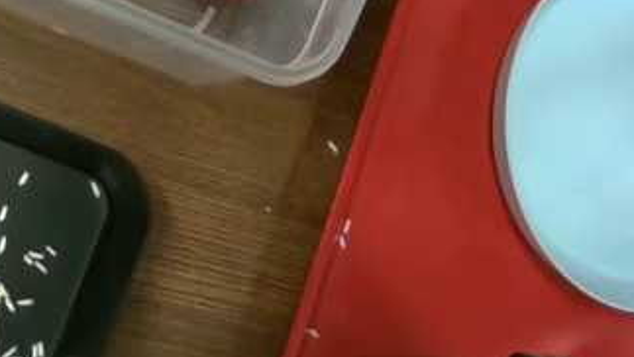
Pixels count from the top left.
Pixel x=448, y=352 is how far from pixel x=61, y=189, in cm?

Somewhere around 19.9 centimeters.

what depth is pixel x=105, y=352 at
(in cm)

25.4 centimeters or so.

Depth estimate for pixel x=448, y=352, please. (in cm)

32.5 centimeters, roughly.

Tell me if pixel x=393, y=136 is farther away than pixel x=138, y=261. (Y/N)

Y

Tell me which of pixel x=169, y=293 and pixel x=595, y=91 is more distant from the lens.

Pixel x=595, y=91 is the farther one.

